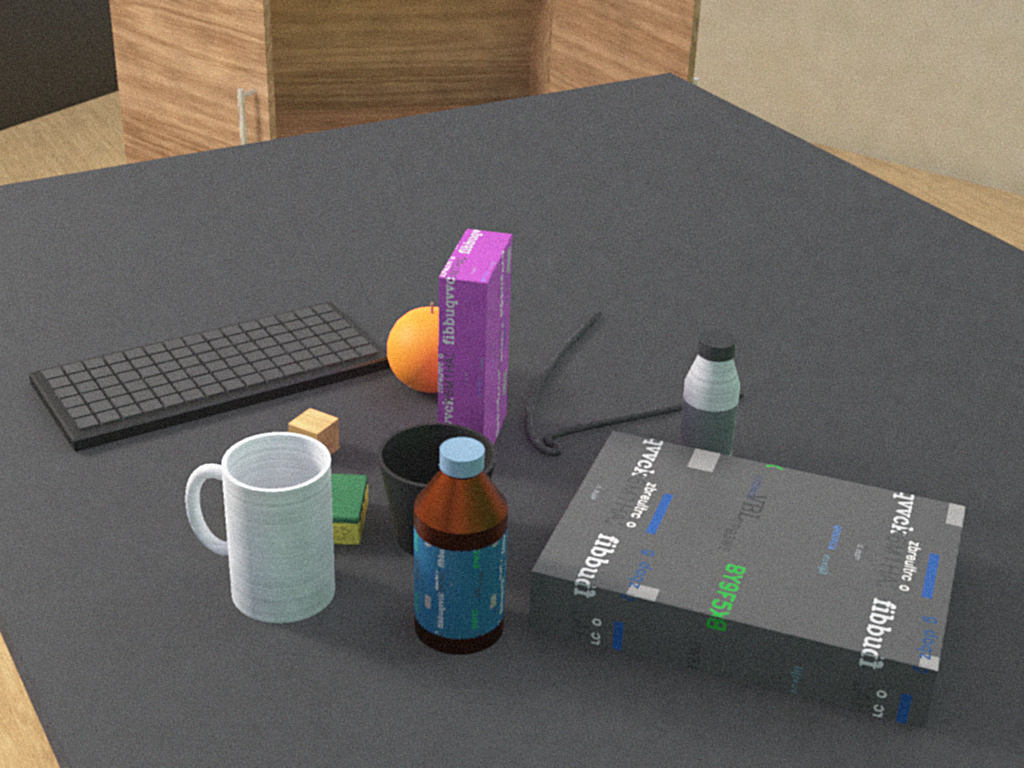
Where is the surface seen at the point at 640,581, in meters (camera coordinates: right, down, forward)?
(0.090, 0.139, 1.045)

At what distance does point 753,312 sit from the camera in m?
1.52

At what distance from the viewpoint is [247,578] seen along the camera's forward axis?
1.06 m

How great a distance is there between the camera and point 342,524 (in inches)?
45.20

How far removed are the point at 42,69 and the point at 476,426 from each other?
3454 mm

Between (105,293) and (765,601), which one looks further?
(105,293)

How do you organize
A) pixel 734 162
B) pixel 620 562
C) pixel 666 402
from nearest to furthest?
pixel 620 562, pixel 666 402, pixel 734 162

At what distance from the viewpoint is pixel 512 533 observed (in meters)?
1.18

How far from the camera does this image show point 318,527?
1.05 meters

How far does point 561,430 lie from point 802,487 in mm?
237

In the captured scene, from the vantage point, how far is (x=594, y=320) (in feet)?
4.87

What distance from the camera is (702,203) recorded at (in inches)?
69.31

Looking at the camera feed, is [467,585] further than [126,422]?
No

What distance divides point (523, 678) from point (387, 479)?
0.19 m

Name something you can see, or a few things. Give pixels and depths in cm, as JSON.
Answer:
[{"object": "box", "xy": [475, 332], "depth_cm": 118.7}]

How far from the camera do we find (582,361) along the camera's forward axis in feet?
4.67

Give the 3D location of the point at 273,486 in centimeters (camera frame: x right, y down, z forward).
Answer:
(-17.6, 7.6, 110.1)

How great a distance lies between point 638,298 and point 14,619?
72.6 cm
